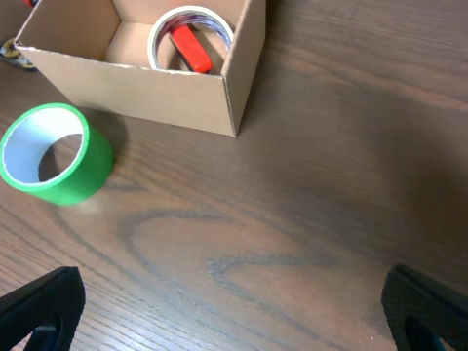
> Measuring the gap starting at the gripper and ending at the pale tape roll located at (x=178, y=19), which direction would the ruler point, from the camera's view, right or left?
left
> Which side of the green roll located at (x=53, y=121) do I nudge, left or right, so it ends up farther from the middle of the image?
right
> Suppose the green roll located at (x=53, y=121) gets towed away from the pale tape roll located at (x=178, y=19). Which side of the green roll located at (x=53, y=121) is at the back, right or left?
right
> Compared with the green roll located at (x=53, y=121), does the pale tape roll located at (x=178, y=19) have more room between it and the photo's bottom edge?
yes
